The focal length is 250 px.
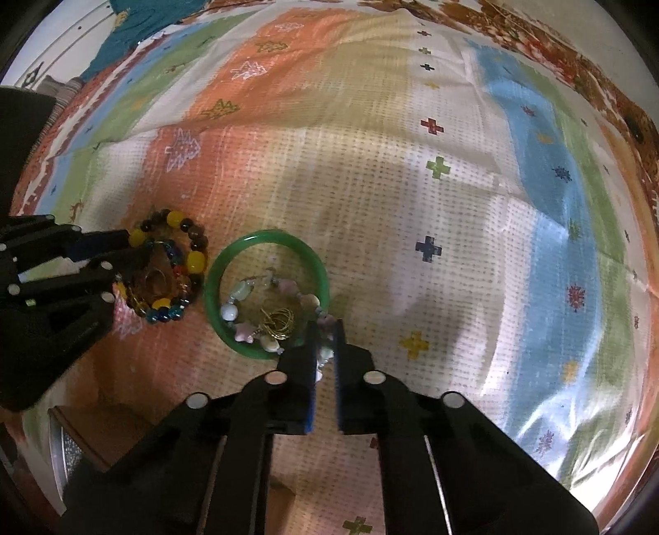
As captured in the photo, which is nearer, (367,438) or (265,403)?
(265,403)

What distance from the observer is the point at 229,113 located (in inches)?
7.28

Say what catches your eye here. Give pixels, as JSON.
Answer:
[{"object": "pastel bead bracelet", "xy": [243, 329]}]

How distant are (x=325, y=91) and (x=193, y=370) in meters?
0.238

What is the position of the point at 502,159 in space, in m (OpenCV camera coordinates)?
(0.145, -0.092, 0.161)

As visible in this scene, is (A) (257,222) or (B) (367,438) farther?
(A) (257,222)

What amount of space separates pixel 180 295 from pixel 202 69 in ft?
0.926

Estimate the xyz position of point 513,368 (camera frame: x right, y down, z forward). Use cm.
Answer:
(11.8, 6.3, 12.1)

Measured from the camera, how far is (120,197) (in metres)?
0.160

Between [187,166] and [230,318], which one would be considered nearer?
[230,318]

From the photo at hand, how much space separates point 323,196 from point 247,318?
3.44 inches

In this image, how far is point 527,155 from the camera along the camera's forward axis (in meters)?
0.165

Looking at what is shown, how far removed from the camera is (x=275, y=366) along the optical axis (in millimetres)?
131

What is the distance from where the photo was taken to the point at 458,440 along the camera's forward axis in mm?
52

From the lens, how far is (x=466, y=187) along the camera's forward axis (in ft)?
0.477

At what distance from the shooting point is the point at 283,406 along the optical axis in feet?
0.232

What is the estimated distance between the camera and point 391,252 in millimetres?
144

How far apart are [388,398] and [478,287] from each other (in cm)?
9.8
